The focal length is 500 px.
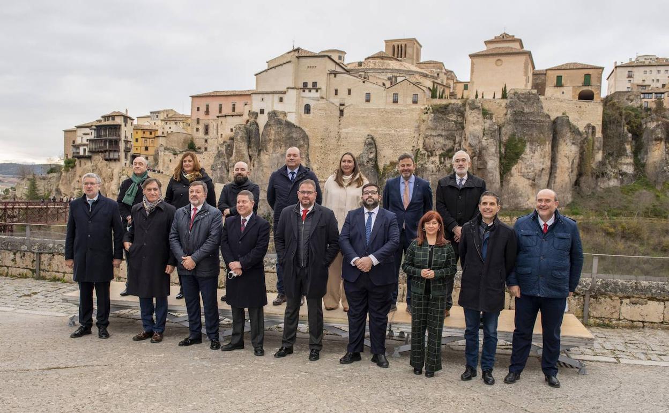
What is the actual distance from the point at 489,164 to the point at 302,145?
18.0 meters

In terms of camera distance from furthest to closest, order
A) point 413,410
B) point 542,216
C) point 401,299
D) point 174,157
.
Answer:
point 174,157, point 401,299, point 542,216, point 413,410

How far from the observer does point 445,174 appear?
152 ft

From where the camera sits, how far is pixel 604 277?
7.38 m

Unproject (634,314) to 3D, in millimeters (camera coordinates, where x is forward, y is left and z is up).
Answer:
(7250, -4333, -1558)

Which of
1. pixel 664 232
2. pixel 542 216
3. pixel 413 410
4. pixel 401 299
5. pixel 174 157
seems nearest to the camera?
pixel 413 410

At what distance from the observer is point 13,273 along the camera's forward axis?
10273 millimetres

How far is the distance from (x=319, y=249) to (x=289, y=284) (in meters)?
0.52

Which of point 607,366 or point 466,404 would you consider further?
point 607,366

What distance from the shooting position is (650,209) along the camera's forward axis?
41.7 meters

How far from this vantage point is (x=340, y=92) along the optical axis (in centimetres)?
5144

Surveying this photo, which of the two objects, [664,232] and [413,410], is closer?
[413,410]

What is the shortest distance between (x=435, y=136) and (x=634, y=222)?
19.0 metres

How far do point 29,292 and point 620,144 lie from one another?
166 feet

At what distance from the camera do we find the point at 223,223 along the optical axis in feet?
20.3

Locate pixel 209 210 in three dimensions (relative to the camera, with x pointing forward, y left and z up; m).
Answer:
(6.12, 1.52, -0.05)

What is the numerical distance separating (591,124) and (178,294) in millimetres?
47638

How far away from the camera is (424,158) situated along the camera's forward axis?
47.5 metres

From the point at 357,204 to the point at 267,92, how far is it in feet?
154

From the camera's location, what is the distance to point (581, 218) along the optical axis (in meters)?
40.7

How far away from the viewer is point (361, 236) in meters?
5.54

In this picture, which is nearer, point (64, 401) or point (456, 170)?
point (64, 401)

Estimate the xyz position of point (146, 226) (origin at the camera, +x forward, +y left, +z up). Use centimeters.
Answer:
(629, 235, -24)
